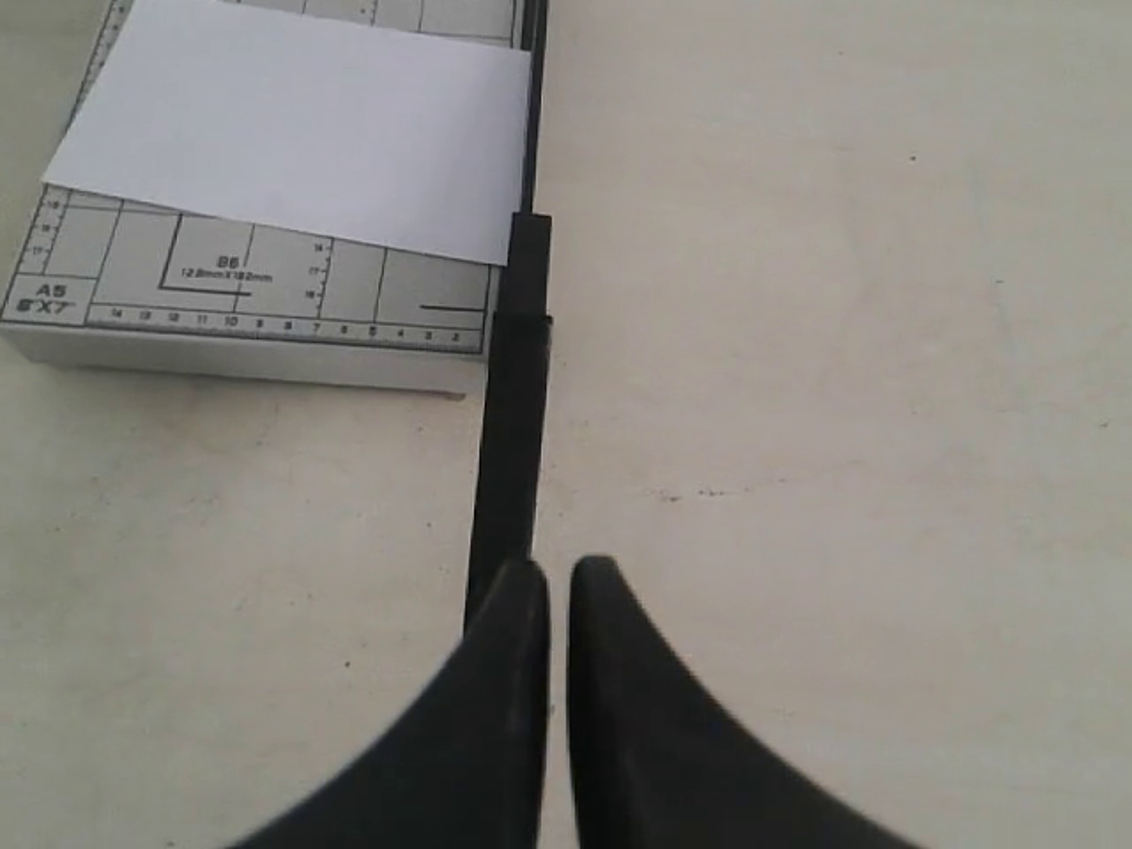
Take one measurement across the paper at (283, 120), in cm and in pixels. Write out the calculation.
True size ≈ 17.9 cm
Edges: (92, 88), (521, 160)
Apparent size = √((521 − 92)² + (160 − 88)²) = 435 px
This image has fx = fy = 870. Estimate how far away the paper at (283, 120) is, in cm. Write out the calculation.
Distance = focal length × true size / apparent size = 870 × 17.9 / 435 = 35.8 cm
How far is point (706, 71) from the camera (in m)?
0.428
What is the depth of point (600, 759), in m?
0.084
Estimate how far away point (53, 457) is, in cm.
33.2
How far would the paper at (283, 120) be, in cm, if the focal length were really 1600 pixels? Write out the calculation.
Distance = focal length × true size / apparent size = 1600 × 17.9 / 435 = 65.8 cm
